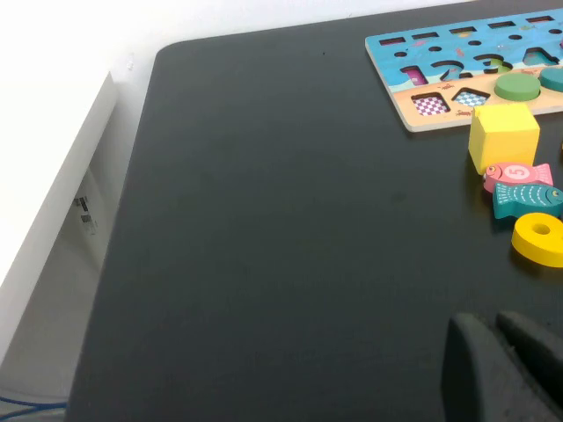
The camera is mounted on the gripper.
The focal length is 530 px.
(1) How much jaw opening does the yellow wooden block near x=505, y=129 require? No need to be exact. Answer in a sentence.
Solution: I'd estimate 5 centimeters.
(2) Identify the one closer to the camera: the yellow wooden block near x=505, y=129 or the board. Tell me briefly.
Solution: Should be the yellow wooden block.
